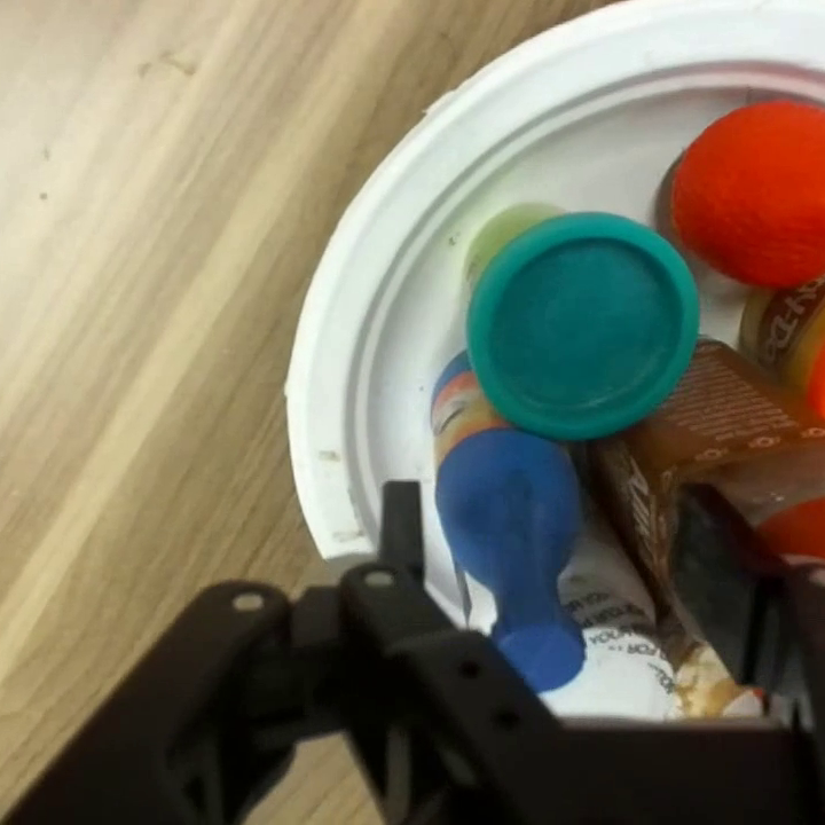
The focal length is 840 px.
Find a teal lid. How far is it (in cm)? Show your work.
Position in the image: (586, 305)
Endpoints: (468, 326), (698, 326)
Size in pixels = 698 - 468 = 230 px
Real size ≈ 5.0 cm
Distance = focal length · real size / size in pixels = 840 · 5.0 / 230 = 18.3 cm
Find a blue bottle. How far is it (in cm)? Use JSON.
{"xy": [510, 508], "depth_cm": 17.8}
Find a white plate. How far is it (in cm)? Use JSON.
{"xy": [565, 130], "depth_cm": 20.7}
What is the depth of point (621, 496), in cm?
20.4
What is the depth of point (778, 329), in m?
0.220
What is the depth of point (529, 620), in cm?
16.1
